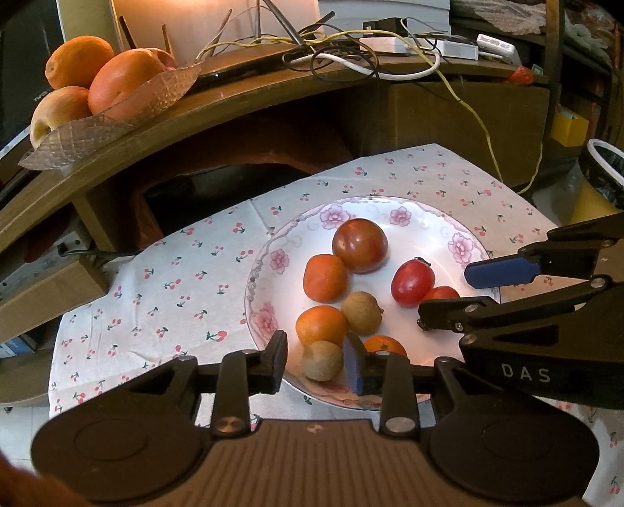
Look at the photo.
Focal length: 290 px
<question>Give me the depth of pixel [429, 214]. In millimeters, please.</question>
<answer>I'd estimate 233 mm.</answer>
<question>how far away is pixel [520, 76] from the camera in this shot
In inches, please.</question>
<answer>It's about 13.0 in away.</answer>
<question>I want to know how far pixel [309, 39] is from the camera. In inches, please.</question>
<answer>I'd estimate 15.0 in.</answer>
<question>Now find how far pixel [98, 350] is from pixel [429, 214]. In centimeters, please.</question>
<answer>The distance is about 33.5 cm.</answer>
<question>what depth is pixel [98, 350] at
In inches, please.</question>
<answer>Looks like 8.6 in.</answer>
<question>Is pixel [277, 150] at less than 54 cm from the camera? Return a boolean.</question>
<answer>True</answer>
